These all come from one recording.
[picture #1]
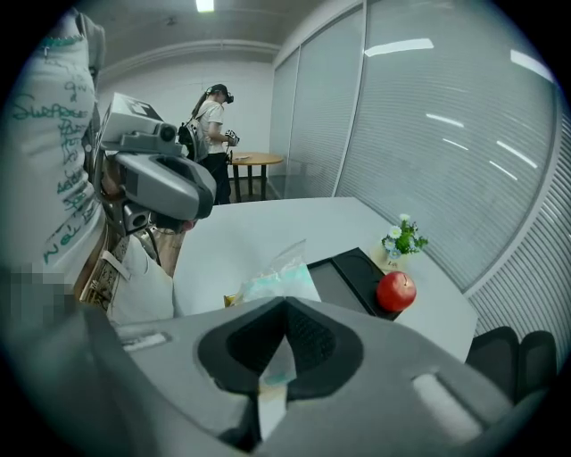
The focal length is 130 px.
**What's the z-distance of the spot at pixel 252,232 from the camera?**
roughly 0.501m

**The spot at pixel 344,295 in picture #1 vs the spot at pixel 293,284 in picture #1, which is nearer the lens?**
the spot at pixel 293,284 in picture #1

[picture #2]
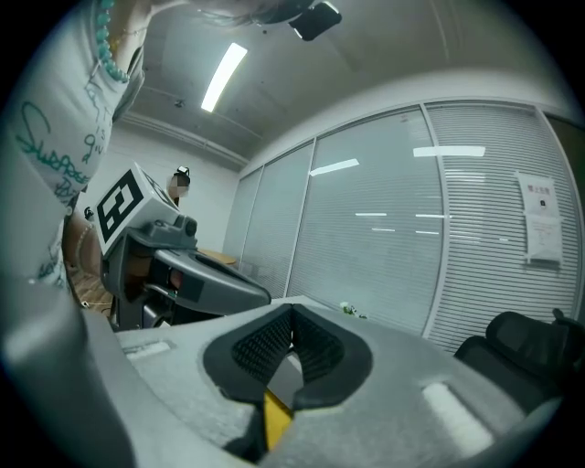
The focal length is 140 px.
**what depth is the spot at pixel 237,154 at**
roughly 2.684m

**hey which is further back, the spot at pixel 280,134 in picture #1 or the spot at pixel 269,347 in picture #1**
the spot at pixel 280,134 in picture #1

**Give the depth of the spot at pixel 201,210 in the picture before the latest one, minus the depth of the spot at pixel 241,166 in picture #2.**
-3.070m

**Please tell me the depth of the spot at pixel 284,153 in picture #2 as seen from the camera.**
roughly 1.818m

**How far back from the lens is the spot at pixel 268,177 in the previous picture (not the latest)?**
roughly 3.013m

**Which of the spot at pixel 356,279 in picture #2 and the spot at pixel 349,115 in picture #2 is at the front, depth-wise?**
the spot at pixel 356,279 in picture #2

